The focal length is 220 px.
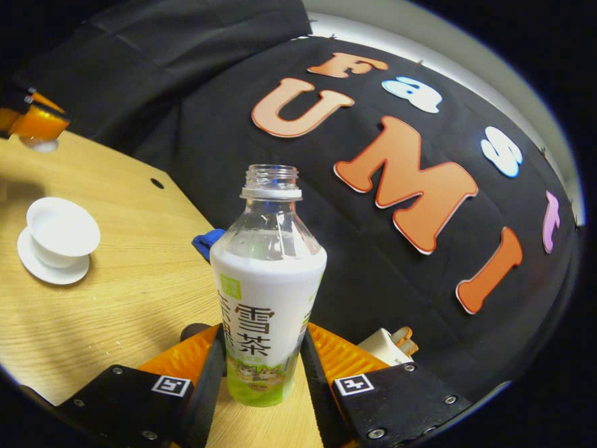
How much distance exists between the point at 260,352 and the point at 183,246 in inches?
15.02

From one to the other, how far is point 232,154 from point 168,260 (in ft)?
1.518

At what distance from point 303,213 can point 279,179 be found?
0.472 metres

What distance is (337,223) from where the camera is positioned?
532 mm

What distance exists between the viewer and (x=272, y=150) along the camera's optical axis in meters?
0.610

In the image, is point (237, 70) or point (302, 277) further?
point (237, 70)

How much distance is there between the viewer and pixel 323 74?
0.675 m

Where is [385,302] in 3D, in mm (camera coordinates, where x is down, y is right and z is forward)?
(214, 223, 475)

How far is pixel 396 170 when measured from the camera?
0.519 m

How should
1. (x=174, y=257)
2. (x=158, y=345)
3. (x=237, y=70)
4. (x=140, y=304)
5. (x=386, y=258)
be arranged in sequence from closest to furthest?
(x=158, y=345) < (x=140, y=304) < (x=174, y=257) < (x=386, y=258) < (x=237, y=70)

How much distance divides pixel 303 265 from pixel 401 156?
57.8 centimetres

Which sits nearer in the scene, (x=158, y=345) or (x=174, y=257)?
(x=158, y=345)

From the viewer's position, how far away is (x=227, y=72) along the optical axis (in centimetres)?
76.0

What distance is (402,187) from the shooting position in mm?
506

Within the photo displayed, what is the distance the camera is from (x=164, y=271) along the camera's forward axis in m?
0.284

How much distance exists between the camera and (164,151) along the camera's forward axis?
2.361ft

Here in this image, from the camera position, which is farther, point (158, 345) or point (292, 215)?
point (158, 345)

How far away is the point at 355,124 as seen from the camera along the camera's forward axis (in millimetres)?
576

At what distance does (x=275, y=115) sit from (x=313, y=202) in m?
0.377

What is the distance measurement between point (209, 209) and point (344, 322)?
1.755 feet

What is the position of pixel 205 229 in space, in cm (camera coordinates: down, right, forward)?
(1.6, -25.9, 56.7)

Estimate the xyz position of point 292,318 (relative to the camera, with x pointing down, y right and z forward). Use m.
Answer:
(0.046, -0.001, 0.085)

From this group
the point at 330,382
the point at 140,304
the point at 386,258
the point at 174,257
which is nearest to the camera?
the point at 330,382
